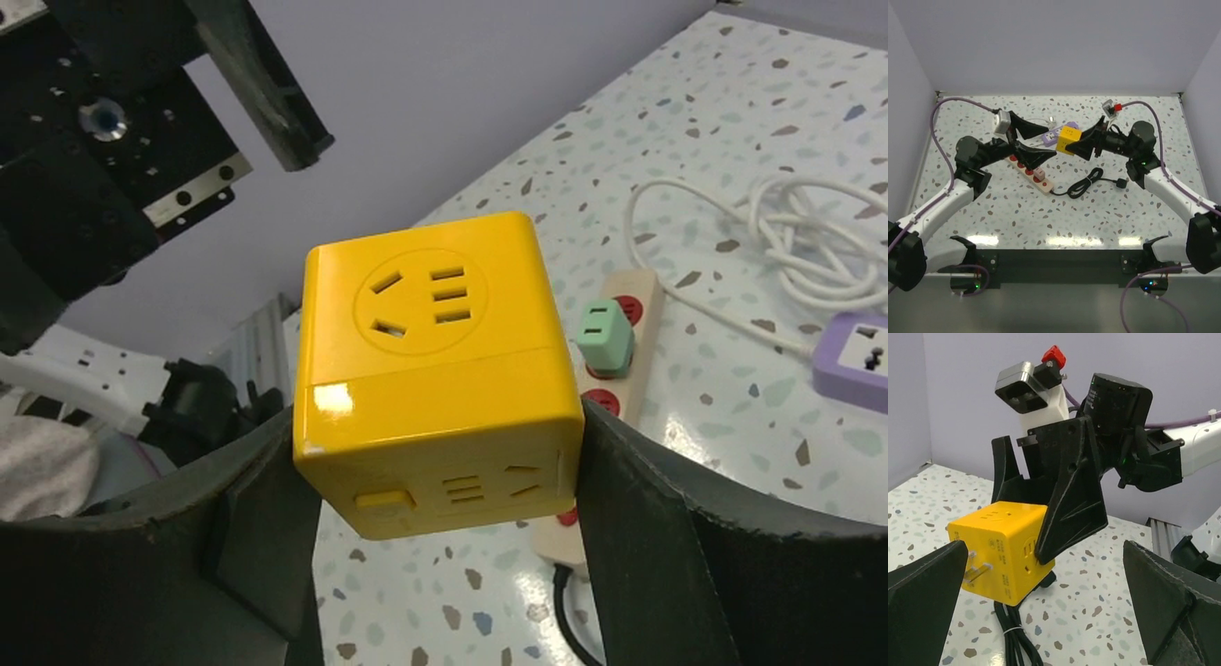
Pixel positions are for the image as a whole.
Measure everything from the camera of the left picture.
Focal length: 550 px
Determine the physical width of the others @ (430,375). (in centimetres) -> 5.5 cm
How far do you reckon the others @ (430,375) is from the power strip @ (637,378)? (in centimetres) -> 33.8 cm
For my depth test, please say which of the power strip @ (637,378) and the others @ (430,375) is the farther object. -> The power strip
